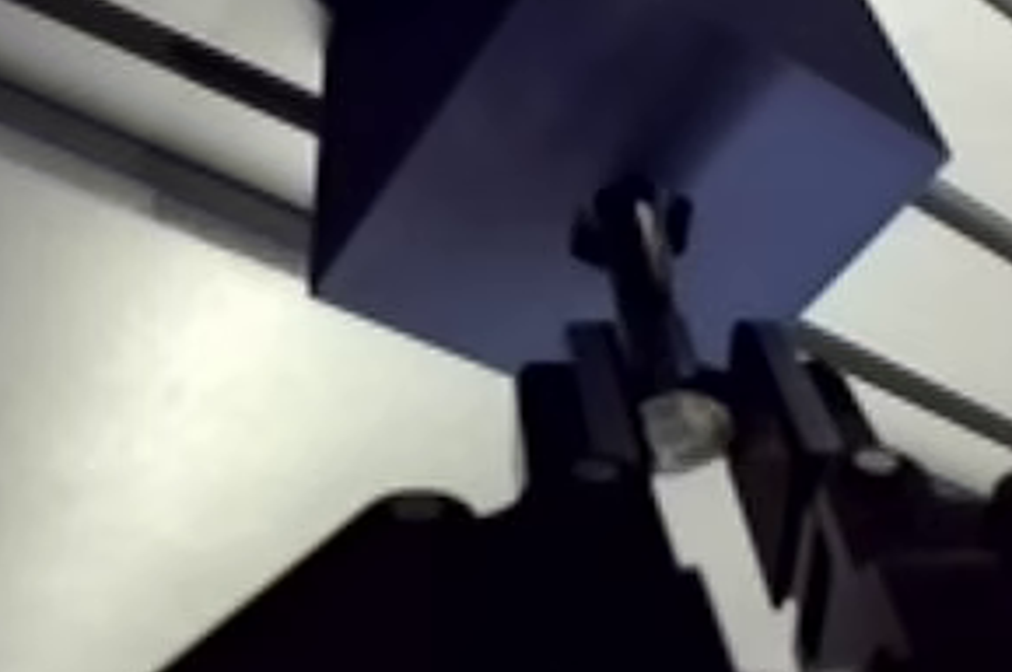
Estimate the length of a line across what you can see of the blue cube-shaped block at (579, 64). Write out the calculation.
Real span ≈ 9.9 cm
Opposite edges: (325, 75), (892, 52)
Span in the image = sqrt((892 - 325)^2 + (75 - 52)^2) = 567 px
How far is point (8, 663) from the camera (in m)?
0.387
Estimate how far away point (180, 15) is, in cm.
25.9
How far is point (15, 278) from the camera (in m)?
0.287
